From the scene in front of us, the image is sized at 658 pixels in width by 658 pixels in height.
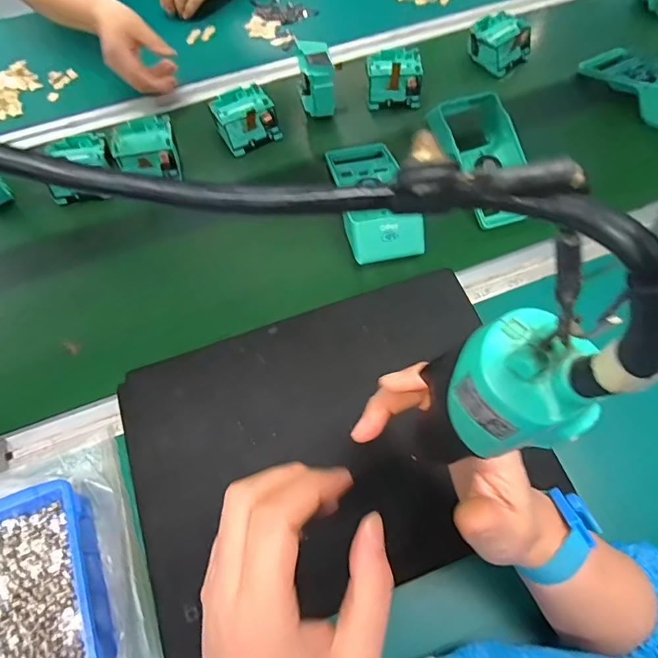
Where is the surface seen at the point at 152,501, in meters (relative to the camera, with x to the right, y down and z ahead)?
(-0.154, 0.151, 0.403)

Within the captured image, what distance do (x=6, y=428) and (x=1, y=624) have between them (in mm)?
181

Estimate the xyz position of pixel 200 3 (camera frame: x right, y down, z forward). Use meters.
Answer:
(-0.207, -0.523, 0.743)

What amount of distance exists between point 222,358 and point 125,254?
21.3 cm

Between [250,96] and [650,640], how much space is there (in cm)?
67.9

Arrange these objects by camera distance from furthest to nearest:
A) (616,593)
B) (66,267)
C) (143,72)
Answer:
(143,72) > (66,267) > (616,593)

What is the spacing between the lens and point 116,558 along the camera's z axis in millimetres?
388

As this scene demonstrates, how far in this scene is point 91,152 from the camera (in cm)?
57.7

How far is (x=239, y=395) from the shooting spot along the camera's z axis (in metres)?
0.428

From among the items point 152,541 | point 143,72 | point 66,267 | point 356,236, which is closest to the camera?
point 152,541

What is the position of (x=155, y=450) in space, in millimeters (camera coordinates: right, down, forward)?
(-158, 110, 420)

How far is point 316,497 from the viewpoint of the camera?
0.208 meters

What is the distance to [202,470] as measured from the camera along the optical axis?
408 millimetres

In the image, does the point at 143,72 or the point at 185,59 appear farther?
the point at 185,59

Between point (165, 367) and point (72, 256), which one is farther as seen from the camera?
point (72, 256)

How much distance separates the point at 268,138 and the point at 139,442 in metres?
0.422

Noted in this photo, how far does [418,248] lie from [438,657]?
36.9 centimetres

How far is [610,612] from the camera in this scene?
0.296 m

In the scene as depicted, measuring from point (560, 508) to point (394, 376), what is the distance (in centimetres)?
16.2

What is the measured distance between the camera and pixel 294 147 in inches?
24.76

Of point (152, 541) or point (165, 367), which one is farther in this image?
point (165, 367)

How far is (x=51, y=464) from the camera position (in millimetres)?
420

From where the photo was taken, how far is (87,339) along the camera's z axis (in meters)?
0.510
